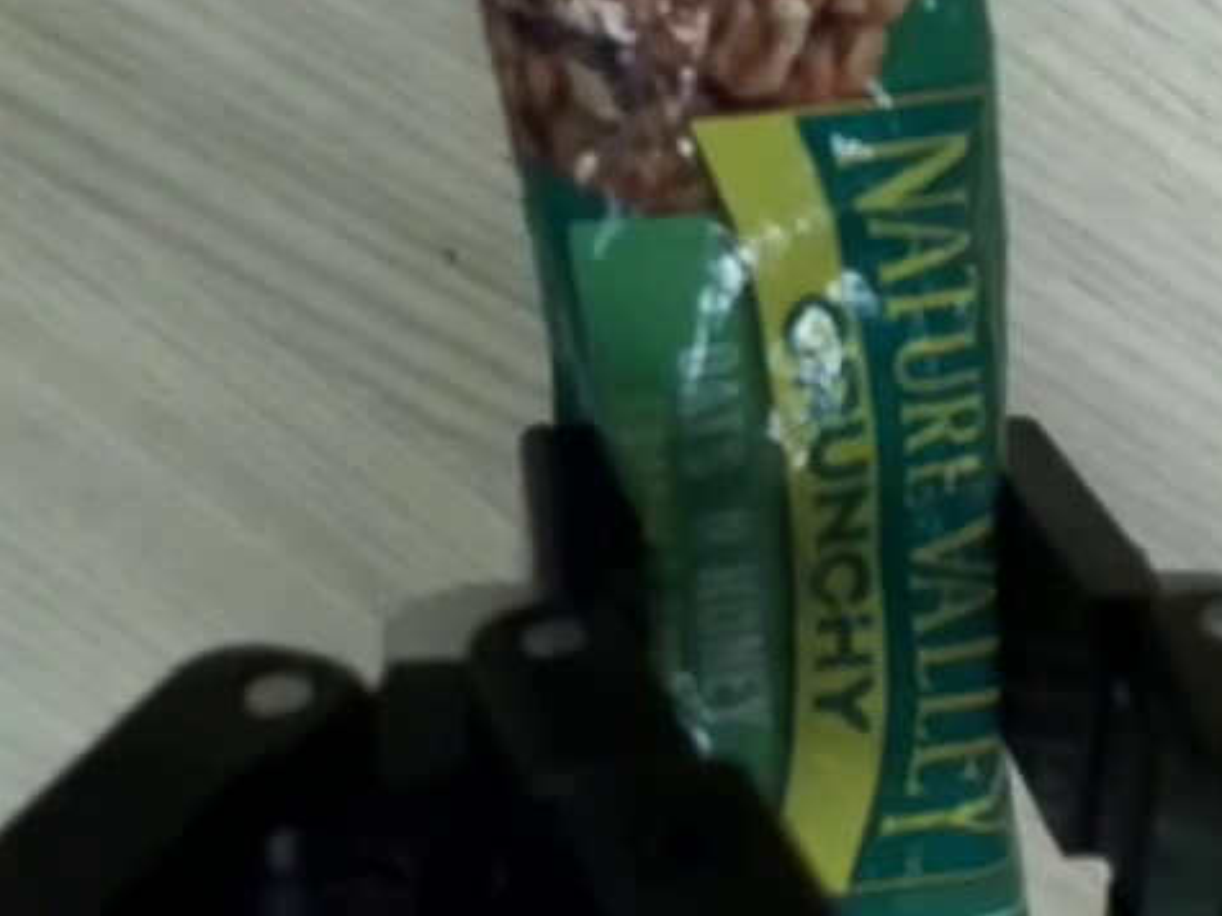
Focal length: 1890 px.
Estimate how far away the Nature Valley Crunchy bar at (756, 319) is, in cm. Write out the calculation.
Real size ≈ 3.6 cm
Edge pixels: (551, 343), (1001, 292)
Apparent size = √((1001 - 551)² + (343 - 292)²) = 453 px
Depth = focal length · real size / apparent size = 1890 · 3.6 / 453 = 15.0 cm
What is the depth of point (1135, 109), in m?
0.217
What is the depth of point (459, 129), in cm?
22.2
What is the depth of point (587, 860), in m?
0.097
